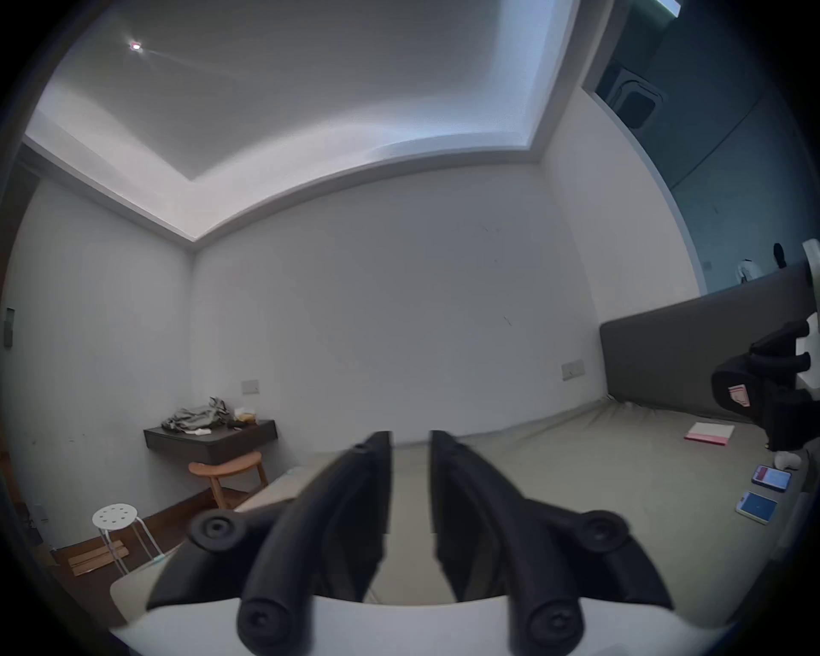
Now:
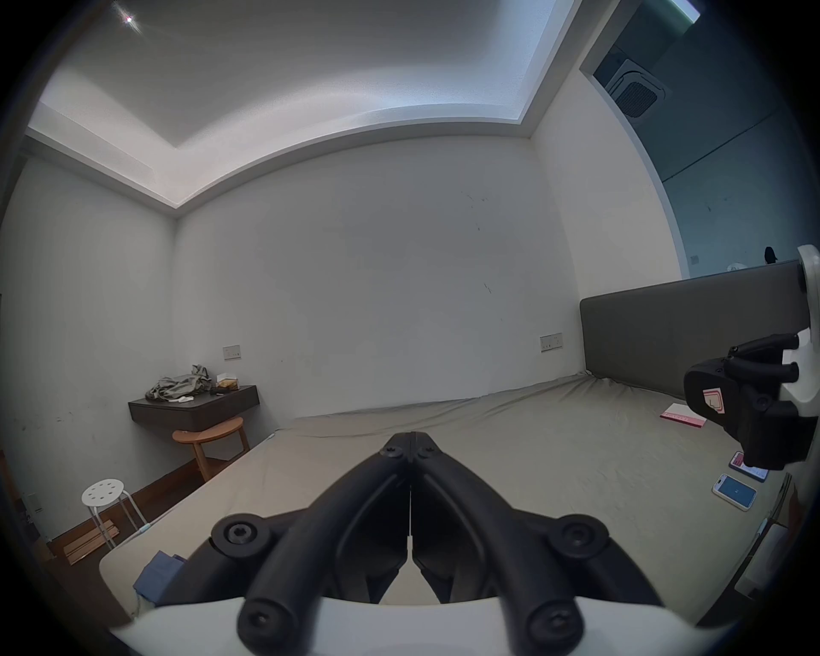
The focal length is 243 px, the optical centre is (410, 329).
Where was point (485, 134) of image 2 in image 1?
[494, 162]
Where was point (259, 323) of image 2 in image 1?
[278, 359]
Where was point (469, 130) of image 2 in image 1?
[479, 159]
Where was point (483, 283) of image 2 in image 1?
[502, 315]
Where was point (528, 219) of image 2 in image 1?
[543, 246]
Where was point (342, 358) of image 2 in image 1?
[362, 394]
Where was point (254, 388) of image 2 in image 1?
[272, 423]
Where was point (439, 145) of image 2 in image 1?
[451, 176]
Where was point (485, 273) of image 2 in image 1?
[504, 305]
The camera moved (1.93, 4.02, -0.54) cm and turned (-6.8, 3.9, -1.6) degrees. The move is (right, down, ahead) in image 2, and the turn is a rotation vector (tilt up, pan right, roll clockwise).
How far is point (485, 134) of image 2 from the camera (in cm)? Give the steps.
Same point in image 1: (494, 162)
Lens distortion: too large to triangulate
Estimated depth: about 142.0 cm
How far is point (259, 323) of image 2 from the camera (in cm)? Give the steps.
Same point in image 1: (278, 359)
Lens distortion: too large to triangulate
Estimated depth: about 144.9 cm
